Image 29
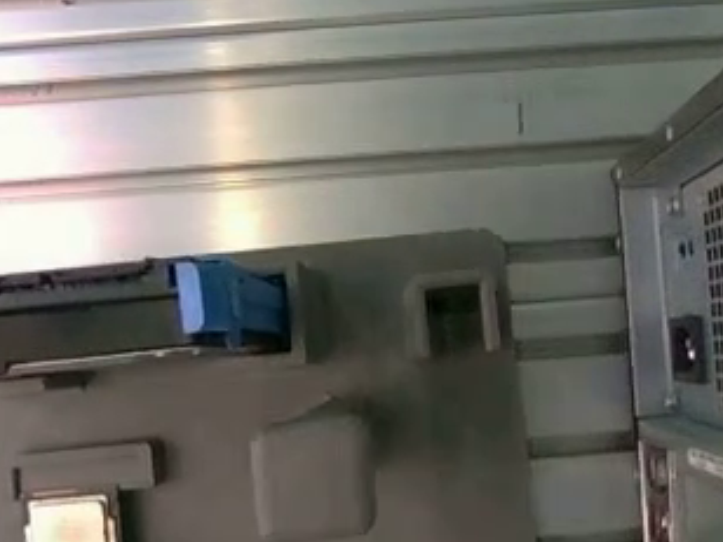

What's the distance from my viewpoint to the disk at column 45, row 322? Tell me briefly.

Estimated at 22.7 centimeters.

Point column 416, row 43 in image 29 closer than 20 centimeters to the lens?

nope

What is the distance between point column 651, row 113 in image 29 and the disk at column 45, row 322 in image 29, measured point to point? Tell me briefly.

Somewhere around 25.6 centimeters.

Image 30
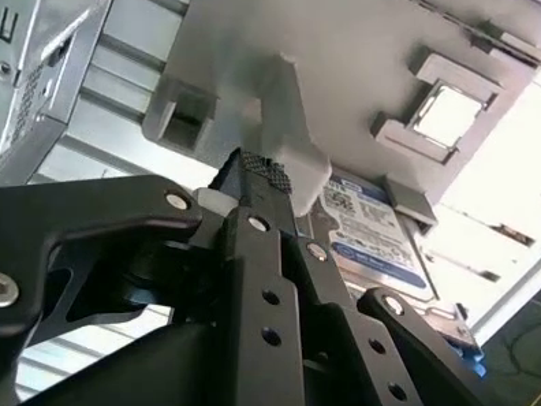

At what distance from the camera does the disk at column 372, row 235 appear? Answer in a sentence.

The camera is 32.0 centimeters from the disk at column 372, row 235.

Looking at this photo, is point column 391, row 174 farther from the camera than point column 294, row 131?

yep

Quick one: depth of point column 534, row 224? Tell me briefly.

Approximately 43.1 centimeters.

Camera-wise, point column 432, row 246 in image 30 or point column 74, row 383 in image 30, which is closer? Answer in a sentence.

That's point column 74, row 383 in image 30.

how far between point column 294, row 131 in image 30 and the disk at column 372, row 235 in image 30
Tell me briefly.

Roughly 9.9 centimeters in a straight line.

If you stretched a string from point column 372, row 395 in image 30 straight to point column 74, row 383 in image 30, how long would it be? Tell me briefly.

Around 4.5 centimeters, point to point.

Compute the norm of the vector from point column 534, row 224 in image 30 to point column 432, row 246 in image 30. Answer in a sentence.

That's roughly 7.7 centimeters.

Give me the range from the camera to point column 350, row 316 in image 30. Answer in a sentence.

It's 10.5 centimeters away.

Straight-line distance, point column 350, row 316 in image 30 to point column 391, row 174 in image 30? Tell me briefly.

Looks like 29.9 centimeters.

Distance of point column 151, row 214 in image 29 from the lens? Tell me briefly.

About 38.6 centimeters.

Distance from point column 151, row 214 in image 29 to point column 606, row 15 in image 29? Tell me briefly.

20.4 centimeters or so.

